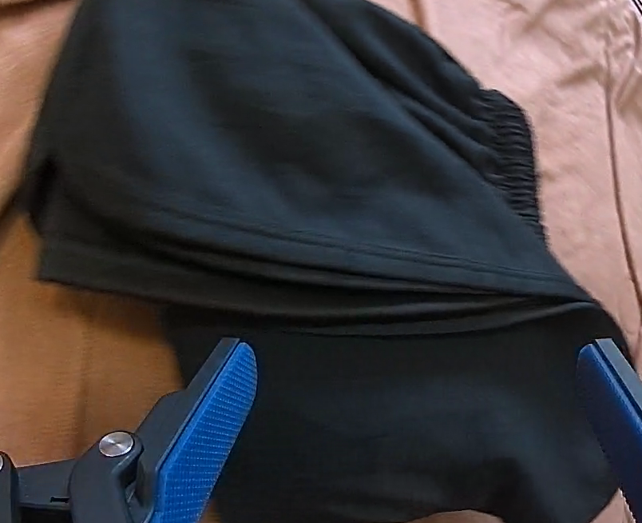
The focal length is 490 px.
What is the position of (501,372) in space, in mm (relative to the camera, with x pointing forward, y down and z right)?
(173, 43, 66)

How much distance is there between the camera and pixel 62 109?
0.426 ft

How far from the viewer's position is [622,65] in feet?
1.427

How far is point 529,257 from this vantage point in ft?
0.591

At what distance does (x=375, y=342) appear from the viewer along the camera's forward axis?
0.525 ft

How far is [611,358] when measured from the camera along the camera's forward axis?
0.296 feet

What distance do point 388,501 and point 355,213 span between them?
98mm

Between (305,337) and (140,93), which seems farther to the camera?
(305,337)

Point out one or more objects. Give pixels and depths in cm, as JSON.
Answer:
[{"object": "black pants", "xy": [288, 166], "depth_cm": 14.9}]

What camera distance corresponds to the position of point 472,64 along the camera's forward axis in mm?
298

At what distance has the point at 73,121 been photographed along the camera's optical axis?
128mm

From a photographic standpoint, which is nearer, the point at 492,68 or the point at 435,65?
the point at 435,65

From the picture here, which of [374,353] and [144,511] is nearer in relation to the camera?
[144,511]

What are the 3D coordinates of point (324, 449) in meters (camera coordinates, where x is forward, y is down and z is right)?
(0.151, 0.061, -0.001)

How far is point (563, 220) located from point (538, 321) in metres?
0.183

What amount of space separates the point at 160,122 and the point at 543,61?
35.0 centimetres

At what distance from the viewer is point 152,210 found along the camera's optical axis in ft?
0.414

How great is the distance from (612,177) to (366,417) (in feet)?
1.213
